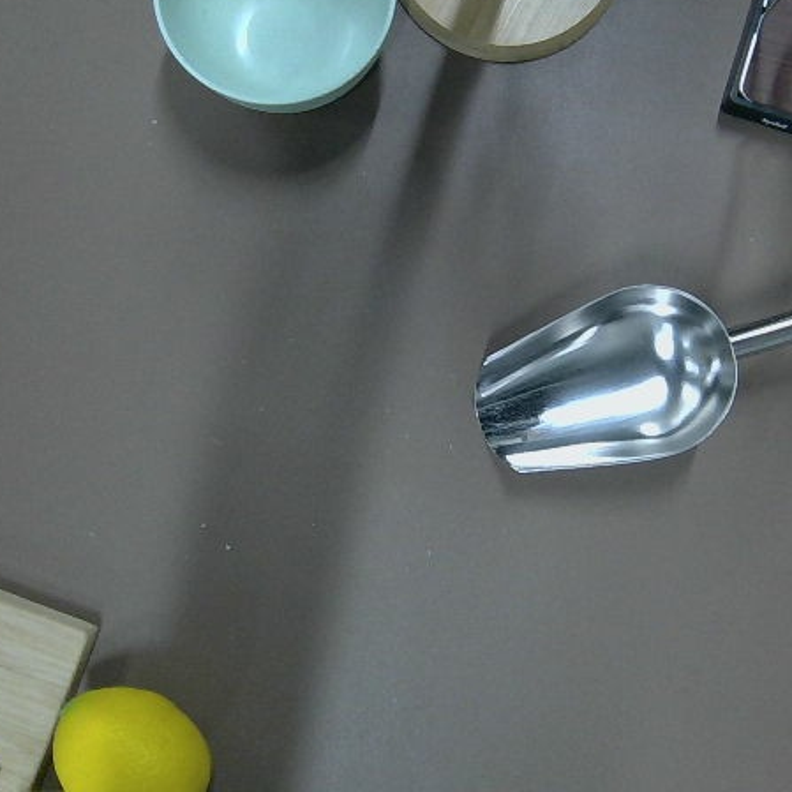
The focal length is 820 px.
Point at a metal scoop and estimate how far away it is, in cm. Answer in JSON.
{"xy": [605, 383], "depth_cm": 47.2}
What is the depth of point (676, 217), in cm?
50.4
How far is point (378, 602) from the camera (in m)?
0.477
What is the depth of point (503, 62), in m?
0.511
